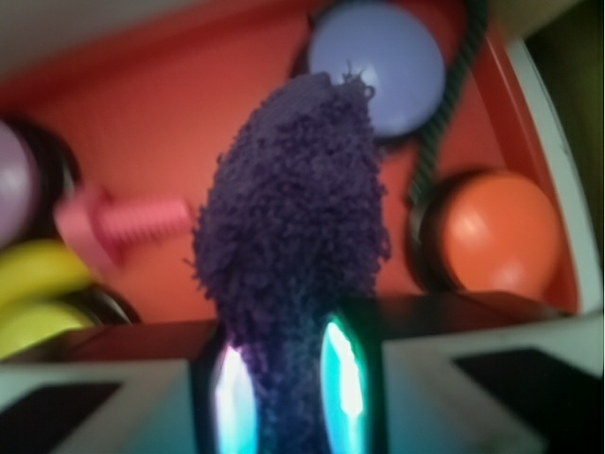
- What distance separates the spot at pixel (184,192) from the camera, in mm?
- About 179 mm from the camera.
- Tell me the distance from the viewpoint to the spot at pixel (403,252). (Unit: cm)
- Close to 18.8 cm.
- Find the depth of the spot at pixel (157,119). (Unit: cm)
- That's 17.9 cm.
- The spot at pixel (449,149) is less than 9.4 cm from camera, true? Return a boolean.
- False
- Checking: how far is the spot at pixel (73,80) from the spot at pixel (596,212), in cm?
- Straight line: 36.3 cm.
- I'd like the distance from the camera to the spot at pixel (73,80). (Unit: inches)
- Its depth is about 6.7 in.
